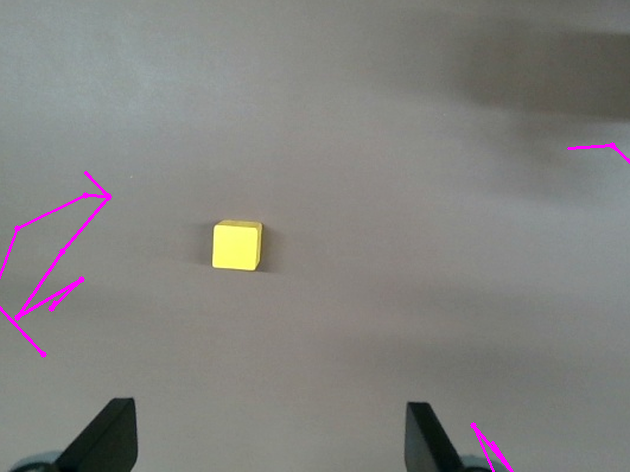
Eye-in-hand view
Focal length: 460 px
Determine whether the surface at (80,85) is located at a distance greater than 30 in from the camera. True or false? false
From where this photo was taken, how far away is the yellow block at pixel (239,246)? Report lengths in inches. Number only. 20.1
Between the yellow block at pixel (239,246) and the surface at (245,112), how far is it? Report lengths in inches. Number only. 6.3
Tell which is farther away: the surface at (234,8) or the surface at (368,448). surface at (368,448)
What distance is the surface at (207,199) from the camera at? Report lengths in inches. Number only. 21.9
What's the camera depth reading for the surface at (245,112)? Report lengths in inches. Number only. 21.3
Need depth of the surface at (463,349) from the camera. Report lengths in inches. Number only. 23.2
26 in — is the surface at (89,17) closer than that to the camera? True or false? true
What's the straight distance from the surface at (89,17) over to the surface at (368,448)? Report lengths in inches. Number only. 25.1
